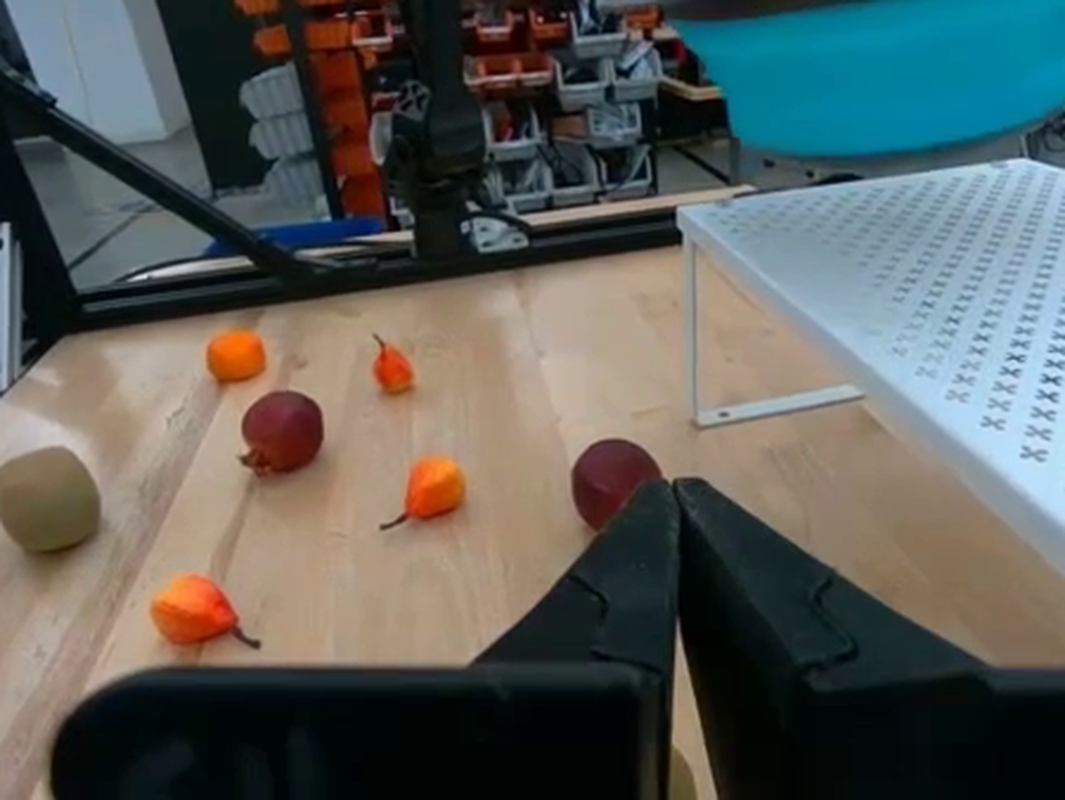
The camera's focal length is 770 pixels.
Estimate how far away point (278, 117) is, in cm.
264.9
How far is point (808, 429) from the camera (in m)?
0.468
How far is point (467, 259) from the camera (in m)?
0.759
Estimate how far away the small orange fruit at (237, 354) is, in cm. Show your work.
True size ≈ 4.3 cm
Endpoints: (206, 359), (264, 351)
Apparent size = √((264 - 206)² + (359 - 351)²) = 59 px
Distance = focal length · true size / apparent size = 770 · 4.3 / 59 = 56.1 cm
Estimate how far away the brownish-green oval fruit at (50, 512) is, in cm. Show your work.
True size ≈ 5.7 cm
Endpoints: (30, 452), (62, 548)
Apparent size = √((62 - 30)² + (548 - 452)²) = 101 px
Distance = focal length · true size / apparent size = 770 · 5.7 / 101 = 43.5 cm
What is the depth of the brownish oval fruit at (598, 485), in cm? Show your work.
True size ≈ 4.4 cm
Endpoints: (575, 506), (641, 448)
Apparent size = √((641 - 575)² + (506 - 448)²) = 88 px
Distance = focal length · true size / apparent size = 770 · 4.4 / 88 = 38.5 cm
